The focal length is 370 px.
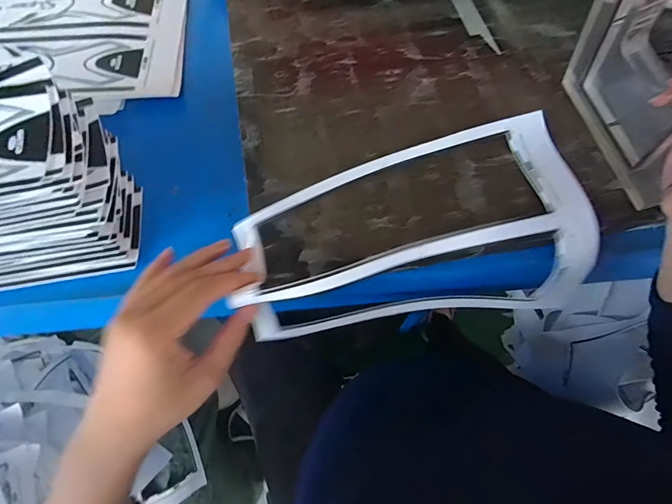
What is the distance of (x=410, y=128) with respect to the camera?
38.4 cm

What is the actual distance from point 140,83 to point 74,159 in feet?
0.576

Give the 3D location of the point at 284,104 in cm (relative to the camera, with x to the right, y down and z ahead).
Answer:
(-5.5, -15.8, 39.4)

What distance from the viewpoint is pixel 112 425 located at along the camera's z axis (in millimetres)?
227

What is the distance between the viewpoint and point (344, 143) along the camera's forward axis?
1.217 feet

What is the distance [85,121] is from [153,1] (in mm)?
271

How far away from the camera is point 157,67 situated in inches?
17.07

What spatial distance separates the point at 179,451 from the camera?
2.253 ft

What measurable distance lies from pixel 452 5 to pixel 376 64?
146 mm

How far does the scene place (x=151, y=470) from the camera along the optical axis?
647 millimetres

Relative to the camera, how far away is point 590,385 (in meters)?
0.498

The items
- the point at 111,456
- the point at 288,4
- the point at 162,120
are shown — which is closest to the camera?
the point at 111,456

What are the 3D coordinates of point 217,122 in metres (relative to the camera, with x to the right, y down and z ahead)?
(-0.133, -0.145, 0.412)

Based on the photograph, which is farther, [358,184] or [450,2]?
[450,2]

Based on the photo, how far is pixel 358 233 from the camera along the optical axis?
0.332 metres

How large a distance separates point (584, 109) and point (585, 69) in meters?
0.037

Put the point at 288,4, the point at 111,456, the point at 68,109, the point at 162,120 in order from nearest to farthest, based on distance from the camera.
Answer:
the point at 111,456
the point at 68,109
the point at 162,120
the point at 288,4

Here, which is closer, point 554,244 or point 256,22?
point 554,244

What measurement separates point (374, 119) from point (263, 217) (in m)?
0.159

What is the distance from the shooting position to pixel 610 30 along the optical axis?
0.284 metres

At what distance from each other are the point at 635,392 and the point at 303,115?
54.5 cm

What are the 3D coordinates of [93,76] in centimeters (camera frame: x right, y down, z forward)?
(-27.7, -20.1, 42.0)

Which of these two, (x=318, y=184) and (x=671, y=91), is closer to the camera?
(x=671, y=91)
